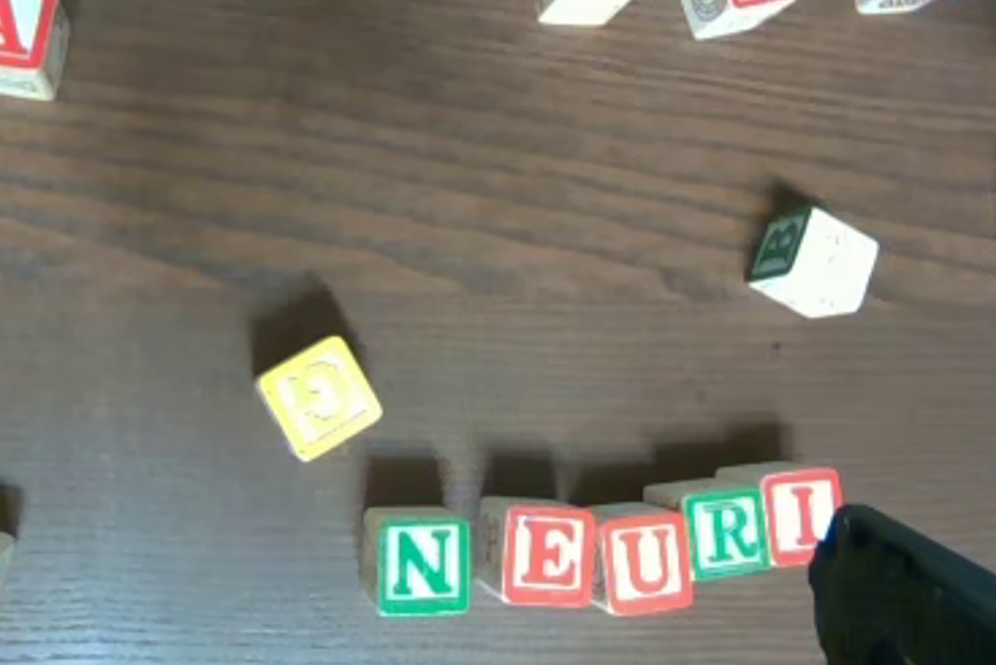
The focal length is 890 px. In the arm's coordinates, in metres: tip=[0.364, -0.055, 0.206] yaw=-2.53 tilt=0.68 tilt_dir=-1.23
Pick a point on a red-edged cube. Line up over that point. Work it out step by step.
Red-edged cube: at (9, 28)
Spot straight below the gripper: (244, 462)
Offset right in the image ~ -0.082 m
Offset up in the image ~ 0.134 m
Image right, in the arm's axes = (cos(yaw), sin(yaw)) = (cos(-2.53), sin(-2.53)) = (-0.819, -0.574)
Image up, in the arm's axes = (-sin(yaw), cos(yaw)) = (0.574, -0.819)
Move = offset right * image right + offset up * image up = -0.082 * (-0.819, -0.574) + 0.134 * (0.574, -0.819) = (0.144, -0.063) m
Goal = tip + move = (0.364, -0.055) + (0.144, -0.063) = (0.508, -0.118) m
Length of the move = sqrt(0.144**2 + (-0.063)**2) = 0.157 m
Already lined up (within 0.02 m)? 0.157 >= 0.02, so no
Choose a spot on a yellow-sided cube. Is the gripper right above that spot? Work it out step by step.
Yellow-sided cube: at (316, 392)
Spot straight below the gripper: (244, 462)
Offset right in the image ~ 0.019 m
Offset up in the image ~ 0.023 m
Image right, in the arm's axes = (cos(yaw), sin(yaw)) = (cos(-2.53), sin(-2.53)) = (-0.819, -0.574)
Image up, in the arm's axes = (-sin(yaw), cos(yaw)) = (0.574, -0.819)
Move = offset right * image right + offset up * image up = 0.019 * (-0.819, -0.574) + 0.023 * (0.574, -0.819) = (-0.002, -0.030) m
Goal = tip + move = (0.364, -0.055) + (-0.002, -0.030) = (0.362, -0.085) m
Length of the move = sqrt((-0.002)**2 + (-0.030)**2) = 0.030 m
Lined up (within 0.02 m)? 0.030 >= 0.02, so no
